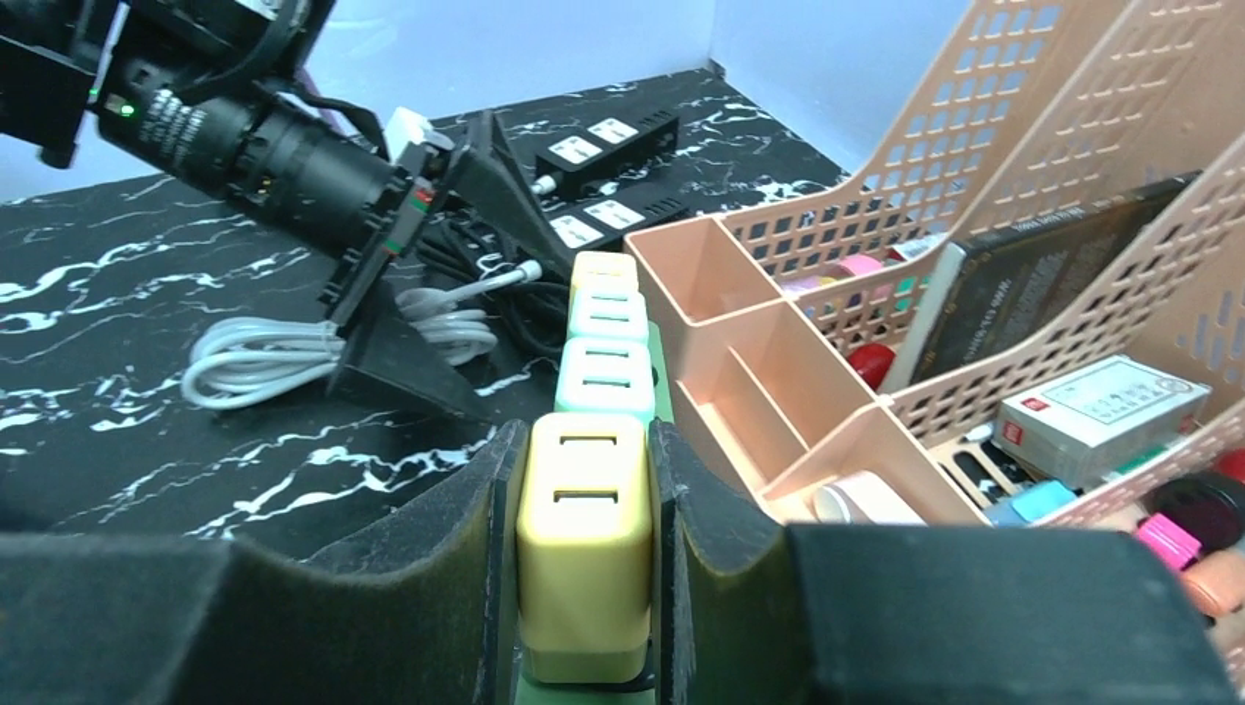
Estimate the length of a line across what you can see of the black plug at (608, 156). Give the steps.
Physical size ≈ 5.1 cm
Edge pixels: (594, 125), (617, 175)
Apparent size = sqrt((617 - 594)^2 + (175 - 125)^2) = 55 px
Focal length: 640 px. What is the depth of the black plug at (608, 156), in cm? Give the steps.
Depth = focal length * physical size / apparent size = 640 * 5.1 / 55 = 59.3 cm
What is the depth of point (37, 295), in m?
0.436
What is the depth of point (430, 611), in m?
0.054
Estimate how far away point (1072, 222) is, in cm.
32.5
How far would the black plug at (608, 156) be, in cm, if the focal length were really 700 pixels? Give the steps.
Depth = focal length * physical size / apparent size = 700 * 5.1 / 55 = 64.9 cm
